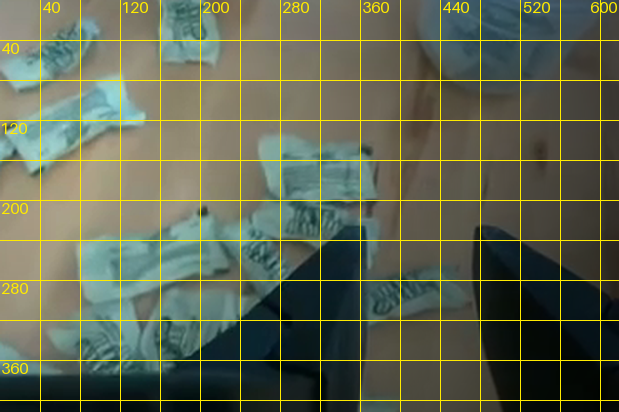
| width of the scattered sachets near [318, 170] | 2.9 centimeters. |
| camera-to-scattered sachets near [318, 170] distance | 27.5 centimeters. |
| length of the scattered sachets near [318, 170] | 5.5 centimeters. |
